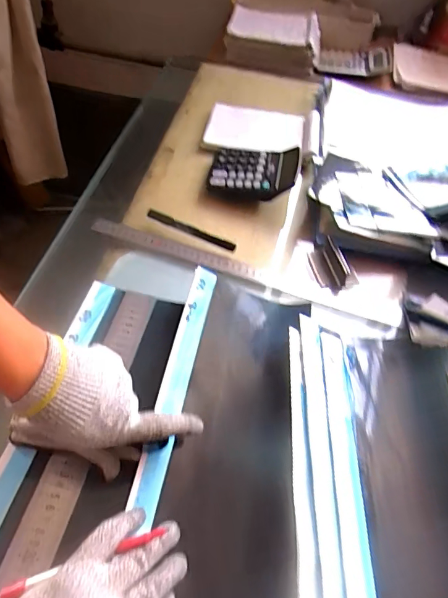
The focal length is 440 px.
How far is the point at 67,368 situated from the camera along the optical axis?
0.36m

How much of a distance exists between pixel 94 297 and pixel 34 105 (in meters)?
0.89

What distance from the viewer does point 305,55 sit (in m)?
0.94

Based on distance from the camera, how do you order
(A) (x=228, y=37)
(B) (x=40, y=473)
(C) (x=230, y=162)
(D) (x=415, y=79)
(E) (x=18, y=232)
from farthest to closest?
1. (E) (x=18, y=232)
2. (D) (x=415, y=79)
3. (A) (x=228, y=37)
4. (C) (x=230, y=162)
5. (B) (x=40, y=473)

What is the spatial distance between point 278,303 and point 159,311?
0.15m

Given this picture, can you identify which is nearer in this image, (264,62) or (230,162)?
(230,162)

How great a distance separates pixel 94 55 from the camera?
1.12 m

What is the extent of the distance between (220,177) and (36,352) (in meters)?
0.44

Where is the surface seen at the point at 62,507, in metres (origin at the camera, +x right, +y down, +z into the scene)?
(-0.145, 0.187, 0.399)

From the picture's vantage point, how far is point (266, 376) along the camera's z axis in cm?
84.3

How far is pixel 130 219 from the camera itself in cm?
63.3

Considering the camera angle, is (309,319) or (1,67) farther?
(1,67)

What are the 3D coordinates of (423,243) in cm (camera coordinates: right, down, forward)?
(27.1, -7.6, 60.5)

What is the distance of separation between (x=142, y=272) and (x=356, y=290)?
0.942ft

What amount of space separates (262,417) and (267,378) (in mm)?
81

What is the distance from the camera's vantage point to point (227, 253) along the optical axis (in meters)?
0.61

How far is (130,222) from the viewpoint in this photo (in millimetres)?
632

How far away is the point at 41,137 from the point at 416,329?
1128 millimetres

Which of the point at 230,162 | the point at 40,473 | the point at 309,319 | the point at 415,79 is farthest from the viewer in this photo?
the point at 415,79

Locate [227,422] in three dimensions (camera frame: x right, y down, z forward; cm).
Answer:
(0.7, 24.5, 88.5)

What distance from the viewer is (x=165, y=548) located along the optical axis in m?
0.37

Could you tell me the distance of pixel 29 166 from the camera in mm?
1249

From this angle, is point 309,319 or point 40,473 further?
point 309,319
